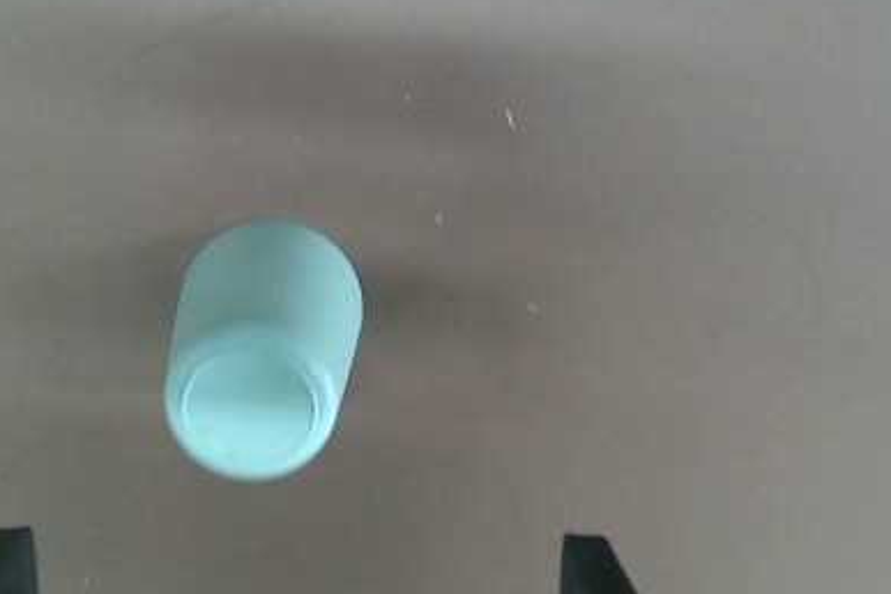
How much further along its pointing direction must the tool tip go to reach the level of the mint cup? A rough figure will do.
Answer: 12 centimeters
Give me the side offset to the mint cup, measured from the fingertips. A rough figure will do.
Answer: Left by 2 centimeters
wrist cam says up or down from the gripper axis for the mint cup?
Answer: Up
